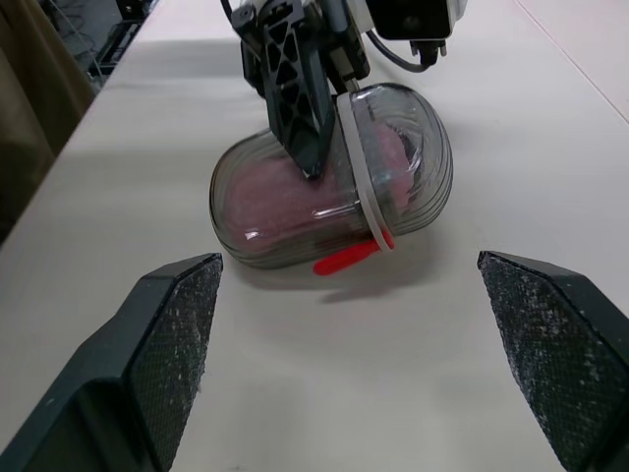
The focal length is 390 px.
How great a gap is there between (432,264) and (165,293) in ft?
0.458

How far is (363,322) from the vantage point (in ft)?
0.553

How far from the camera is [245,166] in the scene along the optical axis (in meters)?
0.179

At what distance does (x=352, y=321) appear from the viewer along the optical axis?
169 mm

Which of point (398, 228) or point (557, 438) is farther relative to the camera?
point (398, 228)

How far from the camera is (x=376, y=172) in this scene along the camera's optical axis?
15.5 centimetres

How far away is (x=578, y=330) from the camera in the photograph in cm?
6.5

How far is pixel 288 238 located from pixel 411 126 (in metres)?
0.071

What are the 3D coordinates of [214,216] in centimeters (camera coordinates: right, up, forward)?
(-4.7, 0.9, 17.8)

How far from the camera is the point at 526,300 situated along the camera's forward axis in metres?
0.082

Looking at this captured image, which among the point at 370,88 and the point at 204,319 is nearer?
the point at 204,319

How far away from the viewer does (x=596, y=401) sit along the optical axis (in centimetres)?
6.1

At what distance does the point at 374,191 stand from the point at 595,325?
9.8 centimetres

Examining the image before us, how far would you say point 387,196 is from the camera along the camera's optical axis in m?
0.154

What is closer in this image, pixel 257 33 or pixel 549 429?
pixel 549 429

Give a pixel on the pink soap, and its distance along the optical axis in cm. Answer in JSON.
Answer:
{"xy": [296, 188], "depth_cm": 16.5}

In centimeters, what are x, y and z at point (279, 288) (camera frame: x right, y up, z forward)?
(-1.8, -2.4, 18.2)
